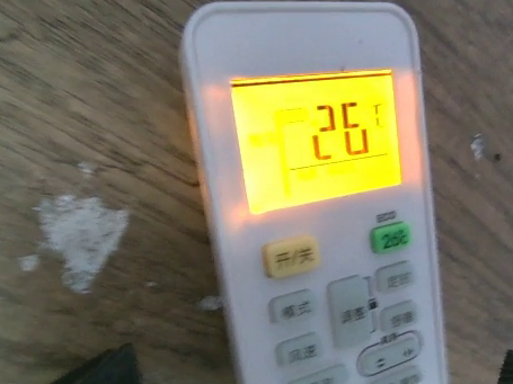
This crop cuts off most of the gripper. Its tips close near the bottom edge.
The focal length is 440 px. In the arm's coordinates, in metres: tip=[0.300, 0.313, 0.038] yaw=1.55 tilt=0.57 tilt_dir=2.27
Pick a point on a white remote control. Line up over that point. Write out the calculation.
White remote control: pixel (304, 89)
Spot straight below the gripper: (313, 366)
Gap right in the picture ~ -0.003 m
Gap up in the picture ~ 0.062 m
Picture right, in the arm's axes = (cos(yaw), sin(yaw)) = (cos(1.55), sin(1.55)) = (0.021, 1.000)
Picture up, in the arm's axes = (-sin(yaw), cos(yaw)) = (-1.000, 0.021)
Move = gap right * picture right + gap up * picture up = -0.003 * (0.021, 1.000) + 0.062 * (-1.000, 0.021) = (-0.062, -0.002) m
New position = tip + move = (0.300, 0.313) + (-0.062, -0.002) = (0.238, 0.311) m
Length of the move = sqrt((-0.062)**2 + (-0.002)**2) = 0.062 m
Lined up to begin with (within 0.02 m)? 0.062 >= 0.02, so no
